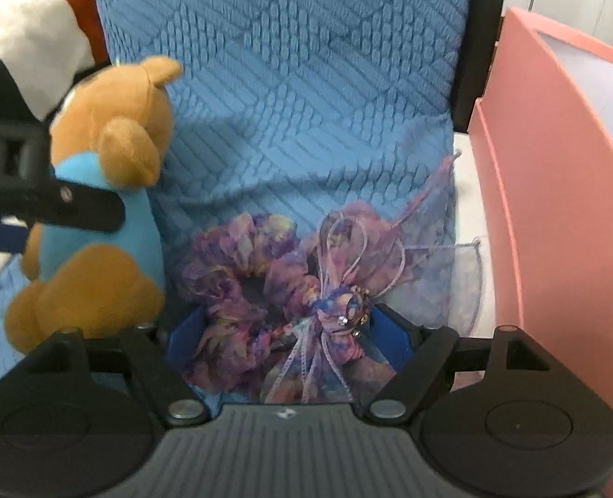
> Along the viewing direction, how far away is the pink box seen at (x=552, y=200)?
Approx. 12.6 cm
> The point at (x=199, y=63) and the point at (x=235, y=195): which is further from the camera?
The point at (x=199, y=63)
> Is the point at (x=543, y=83) more distant from the camera than 20 cm? Write 1 for yes and 0 for no.
0
> Measured from the camera, is the cushion seen at (x=306, y=80) farther than the point at (x=451, y=79)? Write 1 for yes and 0 for no.
1
> What's the camera's distance to the point at (x=66, y=365)?
Approx. 6.8 cm
> Where along the depth axis is the point at (x=466, y=172), counting from the camera?
Approx. 23.8 cm
